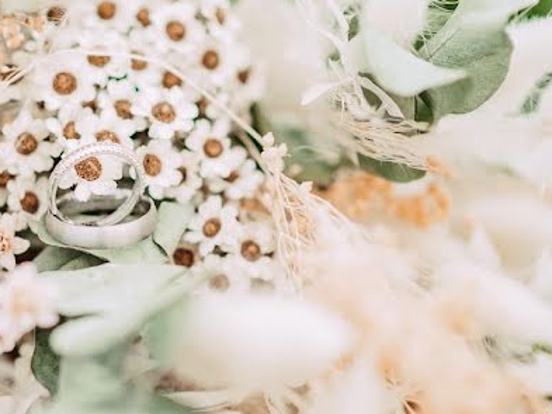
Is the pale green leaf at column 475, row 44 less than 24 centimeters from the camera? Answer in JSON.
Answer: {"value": false}
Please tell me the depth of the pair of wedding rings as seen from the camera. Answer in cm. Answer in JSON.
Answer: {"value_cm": 34.2}
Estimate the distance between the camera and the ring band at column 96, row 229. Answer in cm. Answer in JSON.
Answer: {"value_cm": 33.2}
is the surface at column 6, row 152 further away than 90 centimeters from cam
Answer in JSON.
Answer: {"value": false}
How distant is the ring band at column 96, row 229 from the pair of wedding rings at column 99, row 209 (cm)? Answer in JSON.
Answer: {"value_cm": 1.0}
